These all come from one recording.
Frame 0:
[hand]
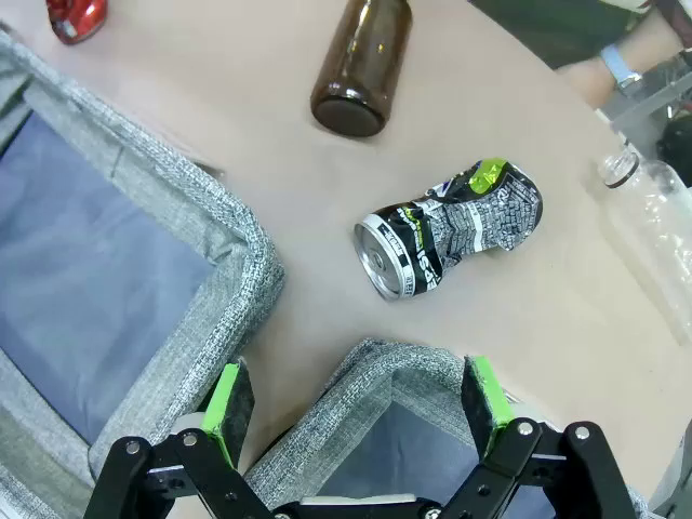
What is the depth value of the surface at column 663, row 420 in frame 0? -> approx. 29.3 cm
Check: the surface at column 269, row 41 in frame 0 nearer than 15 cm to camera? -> no
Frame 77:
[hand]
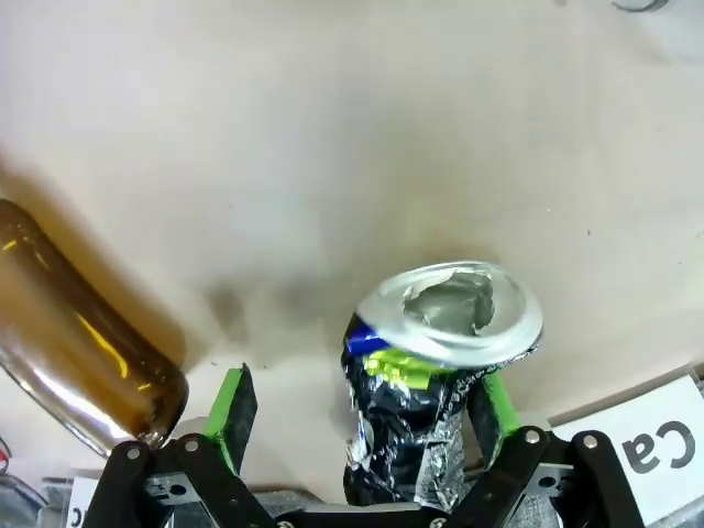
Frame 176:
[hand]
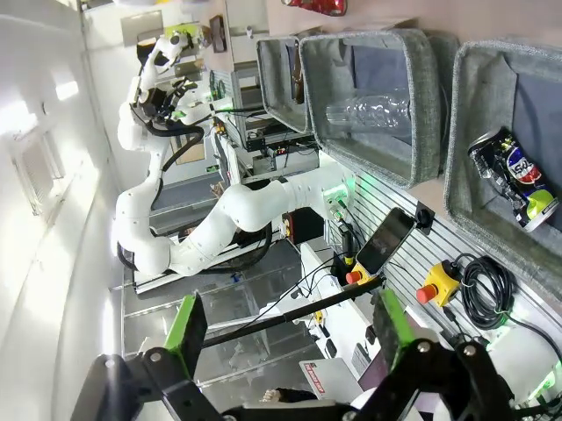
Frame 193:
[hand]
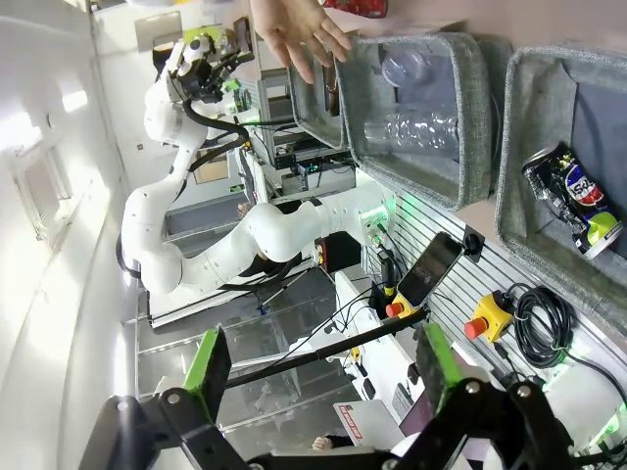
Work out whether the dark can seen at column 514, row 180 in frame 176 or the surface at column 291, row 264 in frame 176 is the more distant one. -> the surface at column 291, row 264 in frame 176
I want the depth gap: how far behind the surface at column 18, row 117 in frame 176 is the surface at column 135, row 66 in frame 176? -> approx. 262.0 cm
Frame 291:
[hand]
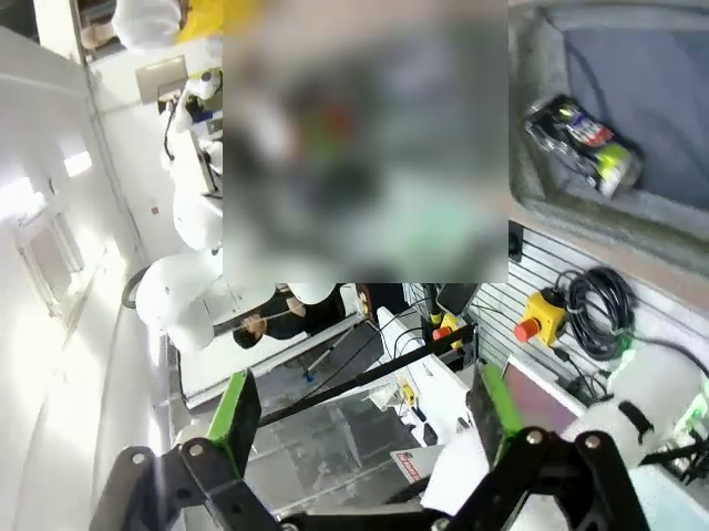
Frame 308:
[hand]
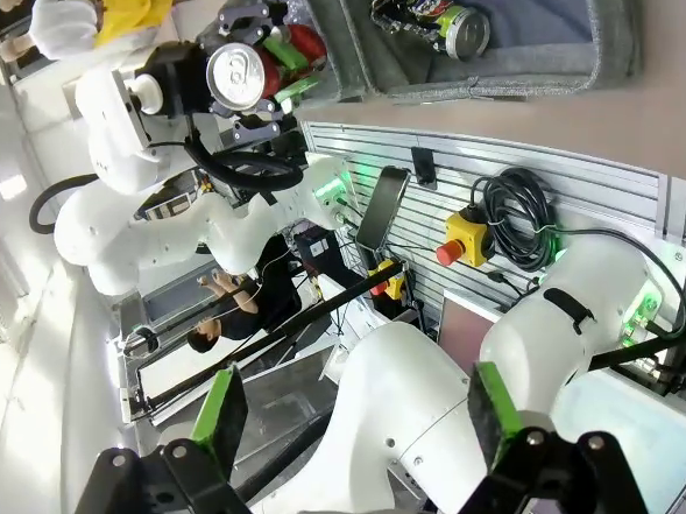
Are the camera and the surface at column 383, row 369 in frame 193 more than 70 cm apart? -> yes
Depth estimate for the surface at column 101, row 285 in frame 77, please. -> approx. 15.0 cm
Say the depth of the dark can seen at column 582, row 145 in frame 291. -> approx. 33.2 cm
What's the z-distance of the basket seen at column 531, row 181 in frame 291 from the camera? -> approx. 40.6 cm
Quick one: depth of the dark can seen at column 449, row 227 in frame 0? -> approx. 23.2 cm
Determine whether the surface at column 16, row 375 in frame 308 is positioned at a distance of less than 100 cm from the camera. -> no
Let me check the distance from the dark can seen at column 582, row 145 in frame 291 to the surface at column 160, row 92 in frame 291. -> approx. 575.6 cm
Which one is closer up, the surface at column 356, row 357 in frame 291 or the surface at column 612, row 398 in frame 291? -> the surface at column 612, row 398 in frame 291
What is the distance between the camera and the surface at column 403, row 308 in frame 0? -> approx. 26.6 cm
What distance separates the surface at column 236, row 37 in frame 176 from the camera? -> approx. 194.3 cm
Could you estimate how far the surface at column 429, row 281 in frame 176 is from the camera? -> approx. 66.4 cm
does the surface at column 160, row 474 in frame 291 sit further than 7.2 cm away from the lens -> yes
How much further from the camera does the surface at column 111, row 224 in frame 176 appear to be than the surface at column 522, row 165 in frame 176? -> approx. 393.0 cm
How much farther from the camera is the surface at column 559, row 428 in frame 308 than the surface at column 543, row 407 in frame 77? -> 43.1 cm
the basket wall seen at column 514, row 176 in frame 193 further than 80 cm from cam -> no
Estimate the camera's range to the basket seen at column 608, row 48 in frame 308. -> approx. 21.2 cm
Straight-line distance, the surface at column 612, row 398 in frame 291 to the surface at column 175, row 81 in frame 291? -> approx. 585.9 cm
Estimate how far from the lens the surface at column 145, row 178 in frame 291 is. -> approx. 493.9 cm
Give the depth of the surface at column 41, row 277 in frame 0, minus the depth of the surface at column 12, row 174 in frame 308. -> -323.0 cm
